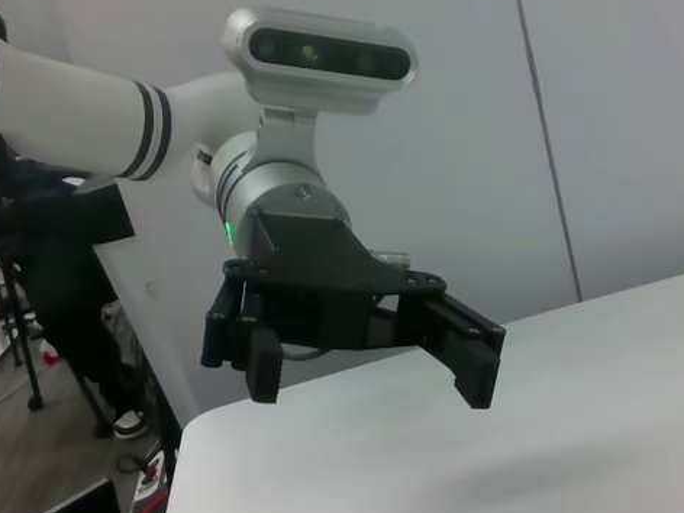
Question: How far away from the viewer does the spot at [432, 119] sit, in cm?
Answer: 81

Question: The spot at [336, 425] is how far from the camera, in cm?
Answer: 67

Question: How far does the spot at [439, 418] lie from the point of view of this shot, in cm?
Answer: 64

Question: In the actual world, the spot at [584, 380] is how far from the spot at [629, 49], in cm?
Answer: 32

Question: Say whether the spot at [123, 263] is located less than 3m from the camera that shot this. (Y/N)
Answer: Y

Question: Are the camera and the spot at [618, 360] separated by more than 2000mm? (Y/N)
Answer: N

